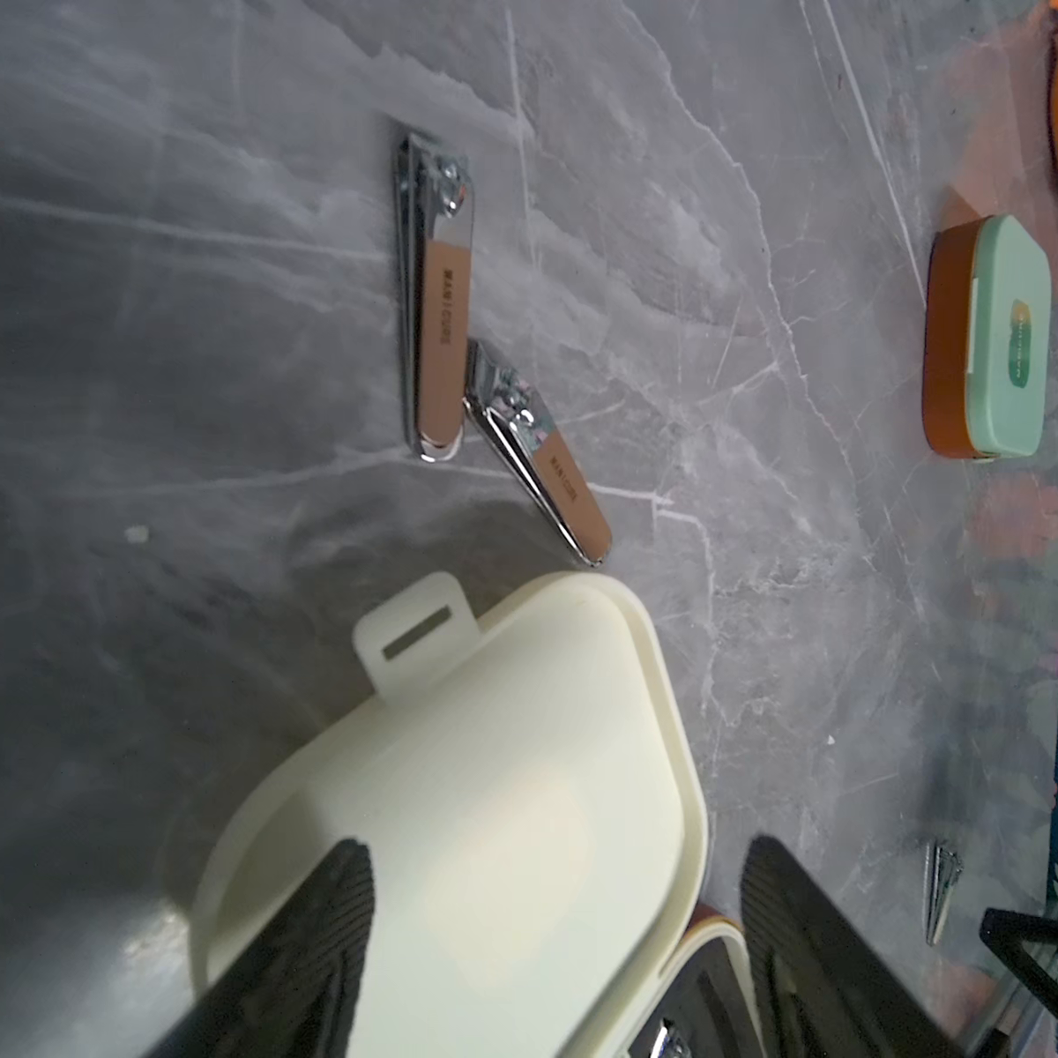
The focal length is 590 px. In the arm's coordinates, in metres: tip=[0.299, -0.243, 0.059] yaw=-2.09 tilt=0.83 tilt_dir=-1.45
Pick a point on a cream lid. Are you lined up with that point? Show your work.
Cream lid: at (483, 733)
Going straight down, the gripper lands at: (458, 795)
Offset right in the picture: about 0.007 m
Offset up in the picture: about 0.011 m
Picture right, in the arm's axes = (cos(yaw), sin(yaw)) = (cos(-2.09), sin(-2.09)) = (-0.496, -0.868)
Picture up, in the arm's axes = (-sin(yaw), cos(yaw)) = (0.868, -0.496)
Move = offset right * picture right + offset up * picture up = 0.007 * (-0.496, -0.868) + 0.011 * (0.868, -0.496) = (0.006, -0.012) m
Target = tip + move = (0.299, -0.243) + (0.006, -0.012) = (0.305, -0.255) m
Distance to move = sqrt(0.006^2 + (-0.012)^2) = 0.013 m
Lined up (within 0.02 m)? 0.013 < 0.02, so yes
